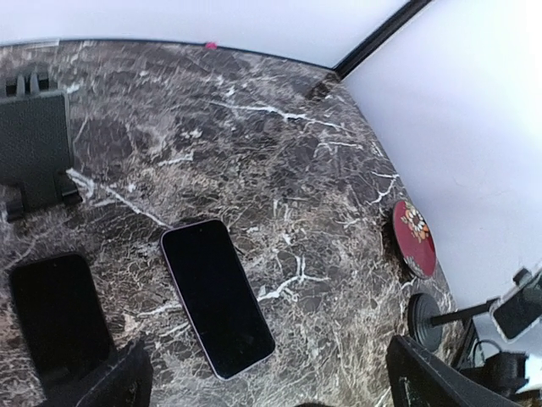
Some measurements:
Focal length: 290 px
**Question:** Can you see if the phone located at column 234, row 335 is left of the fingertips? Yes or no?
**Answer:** yes

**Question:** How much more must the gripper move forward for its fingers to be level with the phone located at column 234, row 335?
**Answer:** Approximately 0.116m.

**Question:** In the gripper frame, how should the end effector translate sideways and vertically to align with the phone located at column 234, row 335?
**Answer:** 0.031m to the left, then 0.123m down.

